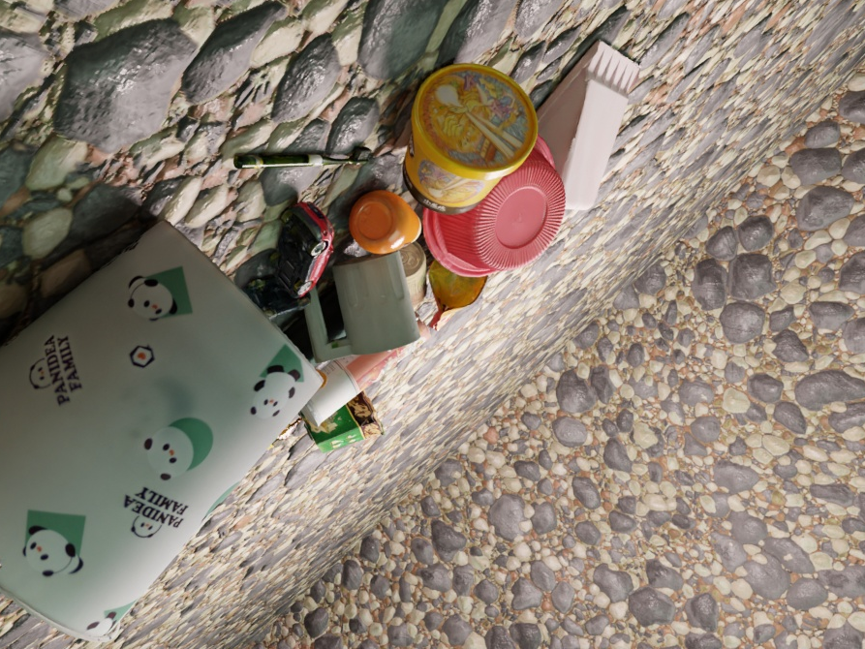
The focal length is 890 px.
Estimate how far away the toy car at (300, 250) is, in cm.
87.8
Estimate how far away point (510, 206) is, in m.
1.003
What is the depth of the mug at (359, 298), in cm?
99.8
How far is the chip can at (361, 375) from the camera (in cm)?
128.9
